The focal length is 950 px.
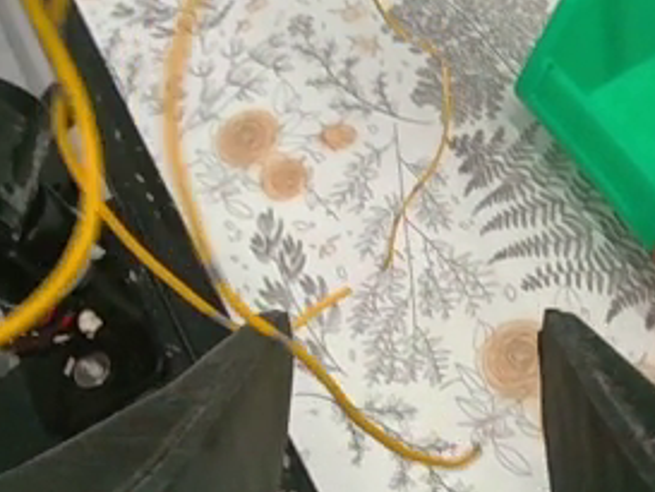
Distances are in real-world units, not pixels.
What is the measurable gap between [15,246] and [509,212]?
246 mm

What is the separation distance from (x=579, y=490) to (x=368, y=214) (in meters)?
0.398

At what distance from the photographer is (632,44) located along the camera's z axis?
485mm

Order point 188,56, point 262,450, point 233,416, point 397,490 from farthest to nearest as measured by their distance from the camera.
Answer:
point 188,56, point 397,490, point 262,450, point 233,416

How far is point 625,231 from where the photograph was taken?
460 mm

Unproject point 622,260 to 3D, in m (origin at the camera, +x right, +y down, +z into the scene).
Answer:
(0.145, 0.007, 0.453)

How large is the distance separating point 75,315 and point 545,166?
0.866 feet

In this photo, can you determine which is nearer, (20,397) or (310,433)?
(310,433)

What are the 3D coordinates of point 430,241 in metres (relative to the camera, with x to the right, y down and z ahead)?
(0.054, -0.003, 0.491)

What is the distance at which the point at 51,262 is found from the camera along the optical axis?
50.9 centimetres

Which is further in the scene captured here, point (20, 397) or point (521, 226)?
point (20, 397)

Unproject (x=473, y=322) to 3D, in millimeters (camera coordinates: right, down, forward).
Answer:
(72, 38, 461)

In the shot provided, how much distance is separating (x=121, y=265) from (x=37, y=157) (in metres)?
0.103

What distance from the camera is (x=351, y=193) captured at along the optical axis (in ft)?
1.704

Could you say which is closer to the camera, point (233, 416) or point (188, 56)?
point (233, 416)

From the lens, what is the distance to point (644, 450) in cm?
8.8

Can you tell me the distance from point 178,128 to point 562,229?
0.242 m

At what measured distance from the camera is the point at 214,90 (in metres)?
0.586

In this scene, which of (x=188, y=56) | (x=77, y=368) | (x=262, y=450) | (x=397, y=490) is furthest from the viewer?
(x=188, y=56)

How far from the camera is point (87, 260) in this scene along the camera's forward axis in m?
0.526

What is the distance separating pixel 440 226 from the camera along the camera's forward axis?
0.493 m

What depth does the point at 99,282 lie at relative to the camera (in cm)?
52.9

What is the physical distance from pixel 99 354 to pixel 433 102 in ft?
0.746
